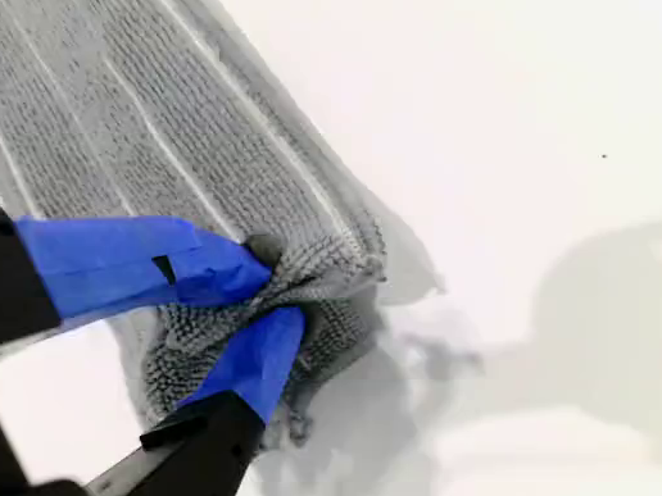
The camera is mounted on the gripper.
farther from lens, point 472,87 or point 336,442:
Point 336,442
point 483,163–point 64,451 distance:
190 mm
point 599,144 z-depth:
134 mm
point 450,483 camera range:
167 mm
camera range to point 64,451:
225 mm
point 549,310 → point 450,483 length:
60 mm
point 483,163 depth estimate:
148 mm
